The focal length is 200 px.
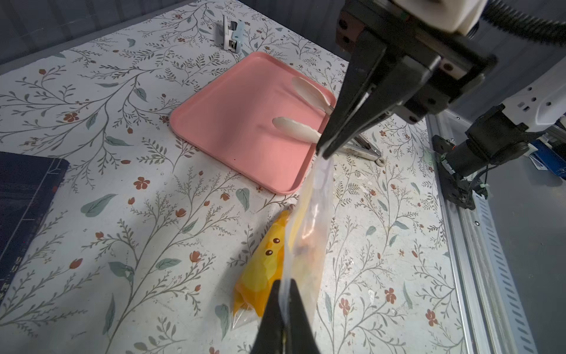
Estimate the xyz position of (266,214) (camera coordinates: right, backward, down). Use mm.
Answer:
(-22, -271, 49)

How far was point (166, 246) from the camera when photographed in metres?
0.217

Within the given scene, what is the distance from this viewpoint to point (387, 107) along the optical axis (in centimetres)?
12.8

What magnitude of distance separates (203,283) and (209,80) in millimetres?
327

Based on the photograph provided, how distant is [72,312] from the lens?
17.0 centimetres

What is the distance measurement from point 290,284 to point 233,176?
0.217 meters

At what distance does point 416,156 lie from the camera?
45.5 cm

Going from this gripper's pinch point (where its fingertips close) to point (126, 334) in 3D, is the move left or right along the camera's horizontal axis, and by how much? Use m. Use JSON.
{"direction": "left", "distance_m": 0.137}

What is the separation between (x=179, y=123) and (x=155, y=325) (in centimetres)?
23.9

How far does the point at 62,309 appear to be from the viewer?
169 mm

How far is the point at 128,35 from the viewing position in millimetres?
370

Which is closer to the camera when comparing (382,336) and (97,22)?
(382,336)

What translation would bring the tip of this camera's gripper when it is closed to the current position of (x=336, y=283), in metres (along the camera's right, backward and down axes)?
(0.068, -0.157, 0.076)

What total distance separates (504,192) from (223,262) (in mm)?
671

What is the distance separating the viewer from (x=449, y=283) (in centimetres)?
30.5

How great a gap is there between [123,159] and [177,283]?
0.162 m

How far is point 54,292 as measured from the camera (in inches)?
6.80

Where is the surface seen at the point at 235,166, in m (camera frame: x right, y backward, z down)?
(-0.068, -0.285, -0.013)

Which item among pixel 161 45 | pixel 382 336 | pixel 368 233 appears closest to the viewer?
pixel 382 336

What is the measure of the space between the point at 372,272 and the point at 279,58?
0.476 m

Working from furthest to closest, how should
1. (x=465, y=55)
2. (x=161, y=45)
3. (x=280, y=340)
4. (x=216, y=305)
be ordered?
(x=161, y=45) > (x=216, y=305) > (x=465, y=55) > (x=280, y=340)

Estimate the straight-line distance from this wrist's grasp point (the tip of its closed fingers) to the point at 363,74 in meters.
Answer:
0.128

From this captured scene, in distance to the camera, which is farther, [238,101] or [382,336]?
[238,101]

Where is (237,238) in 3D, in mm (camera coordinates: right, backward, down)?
(-56, -244, 71)

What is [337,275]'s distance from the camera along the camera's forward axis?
0.845 ft

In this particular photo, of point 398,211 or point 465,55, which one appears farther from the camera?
point 398,211

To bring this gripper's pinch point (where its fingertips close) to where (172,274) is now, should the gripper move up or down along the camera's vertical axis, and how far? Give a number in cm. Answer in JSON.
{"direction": "down", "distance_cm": 4.5}
